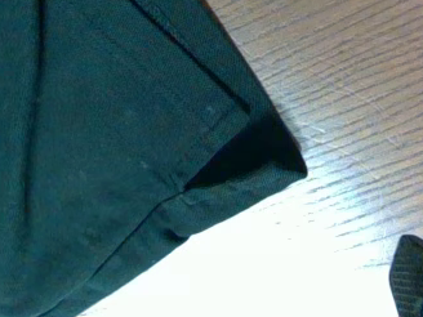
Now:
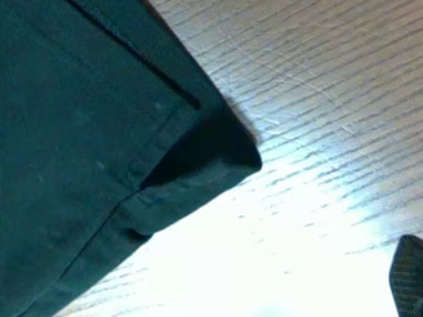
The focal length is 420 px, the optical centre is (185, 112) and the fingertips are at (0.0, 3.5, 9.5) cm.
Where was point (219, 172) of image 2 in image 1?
[270, 176]
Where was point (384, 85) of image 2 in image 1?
out of view
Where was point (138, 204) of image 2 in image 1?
[180, 205]
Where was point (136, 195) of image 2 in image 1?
[178, 196]
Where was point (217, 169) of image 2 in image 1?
[269, 174]
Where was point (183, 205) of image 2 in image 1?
[225, 208]
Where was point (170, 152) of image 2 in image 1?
[218, 155]
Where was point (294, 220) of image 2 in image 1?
[329, 230]
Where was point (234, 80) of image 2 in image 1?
[285, 87]
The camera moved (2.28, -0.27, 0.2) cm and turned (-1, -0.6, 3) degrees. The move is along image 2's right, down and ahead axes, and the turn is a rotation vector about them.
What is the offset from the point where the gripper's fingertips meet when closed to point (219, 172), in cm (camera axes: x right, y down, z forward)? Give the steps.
Match in image 1: (270, 176)
Lens distortion: small
With the camera's turn undone = (270, 176) rotated by (1, 0.6, -3) degrees = (277, 164)
Parallax in x = 277 - 219 = 58 px
Pixels from centre = 277 - 185 = 92 px
Depth = (focal length · move right - pixels from centre · move ahead) / parallax = (420 · 2.28 - 92 · 0.2) / 58 = (957.6 - 18.4) / 58 = 939.2 / 58 = 16.2 cm
Right of the camera = (x - centre x) · depth / focal length = (219 - 185) · 16.2 / 420 = 1.3 cm
Down from the camera = (y - centre y) · depth / focal length = (172 - 112) · 16.2 / 420 = 2.3 cm
From the fingertips = (right, down, depth) - fingertips = (1.3, 2.3, 16.2) - (0.0, 3.5, 9.5) = (1.3, -1.2, 6.7) cm
If I closed now, would that point be between the fingertips? no
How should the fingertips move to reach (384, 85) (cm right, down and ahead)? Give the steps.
Match in image 1: out of view, so can't triangulate
Depth ≈ 16.9 cm
Right of the camera = (x - centre x) · depth / focal length = (384 - 185) · 16.9 / 420 = 8.0 cm
Down from the camera = (y - centre y) · depth / focal length = (85 - 112) · 16.9 / 420 = -1.1 cm
From the fingertips = (right, down, depth) - fingertips = (8.0, -1.1, 16.9) - (0.0, 3.5, 9.5) = (8.0, -4.6, 7.4) cm
If I closed now, would that point be between the fingertips? no
